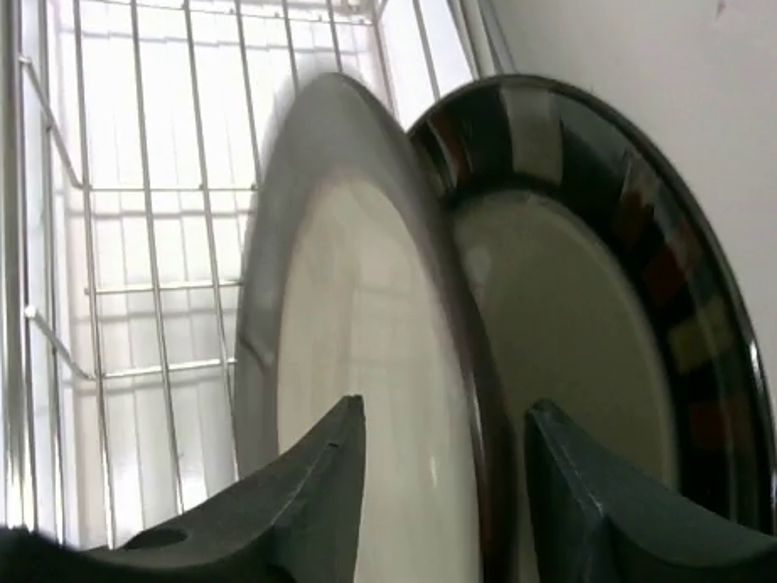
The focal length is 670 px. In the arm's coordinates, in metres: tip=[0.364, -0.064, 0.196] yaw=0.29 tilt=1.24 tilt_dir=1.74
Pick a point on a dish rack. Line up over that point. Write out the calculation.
Dish rack: at (164, 26)
Going straight down, the gripper lands at: (446, 412)
Error right in the picture ≈ -0.105 m
Error up in the picture ≈ 0.259 m
Picture right, in the arm's axes = (cos(yaw), sin(yaw)) = (cos(0.29), sin(0.29)) = (0.958, 0.286)
Picture up, in the arm's axes = (-sin(yaw), cos(yaw)) = (-0.286, 0.958)
Move = error right × picture right + error up × picture up = -0.105 × (0.958, 0.286) + 0.259 × (-0.286, 0.958) = (-0.175, 0.218) m
Goal = tip + move = (0.364, -0.064) + (-0.175, 0.218) = (0.189, 0.154) m
Length of the move = √((-0.175)² + 0.218²) = 0.280 m
Lined up to begin with (within 0.02 m)? 0.280 ≥ 0.02, so no
